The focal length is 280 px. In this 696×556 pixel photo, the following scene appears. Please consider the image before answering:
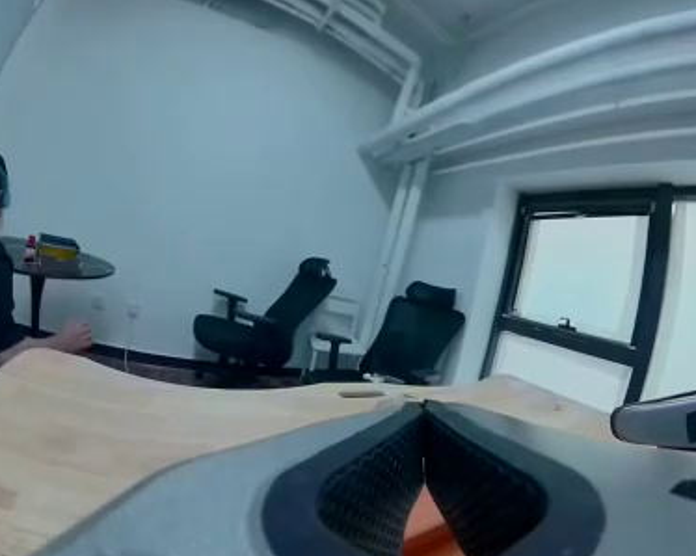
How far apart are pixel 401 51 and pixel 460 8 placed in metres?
0.71

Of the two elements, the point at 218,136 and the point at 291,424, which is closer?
the point at 291,424

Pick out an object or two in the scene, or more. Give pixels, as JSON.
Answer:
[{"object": "box", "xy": [438, 547]}]

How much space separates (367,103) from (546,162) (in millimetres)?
1640

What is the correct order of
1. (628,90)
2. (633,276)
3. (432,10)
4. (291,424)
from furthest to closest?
(432,10) → (633,276) → (628,90) → (291,424)

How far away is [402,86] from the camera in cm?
187.2

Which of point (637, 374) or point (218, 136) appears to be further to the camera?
point (218, 136)

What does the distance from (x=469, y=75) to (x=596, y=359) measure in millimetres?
2307

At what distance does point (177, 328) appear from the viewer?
1893mm

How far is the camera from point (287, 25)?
6.076 ft

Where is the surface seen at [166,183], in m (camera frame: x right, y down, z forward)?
(-1.216, -0.599, 1.725)

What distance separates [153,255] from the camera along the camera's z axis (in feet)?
5.78

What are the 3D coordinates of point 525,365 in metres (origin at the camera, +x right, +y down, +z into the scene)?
(1.068, 0.562, 1.475)

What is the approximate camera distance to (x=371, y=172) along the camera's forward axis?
2.35 meters

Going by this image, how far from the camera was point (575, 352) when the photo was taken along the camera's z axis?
1.20m

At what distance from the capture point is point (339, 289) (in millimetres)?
2343

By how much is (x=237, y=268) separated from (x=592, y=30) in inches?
111.05

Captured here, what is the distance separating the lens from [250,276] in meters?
2.06
